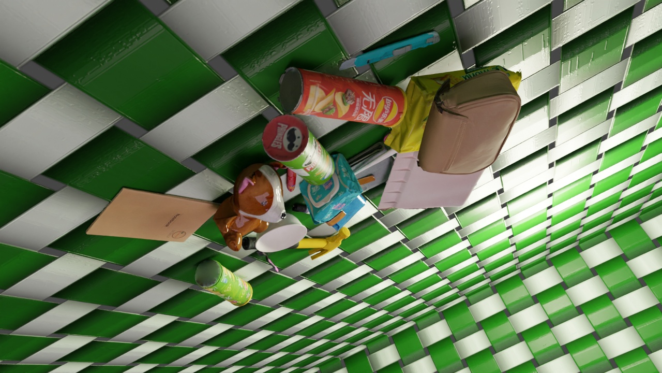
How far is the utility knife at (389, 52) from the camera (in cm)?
74.8
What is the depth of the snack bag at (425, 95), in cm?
89.1
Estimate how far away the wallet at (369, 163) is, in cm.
102.7
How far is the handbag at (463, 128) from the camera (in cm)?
80.7
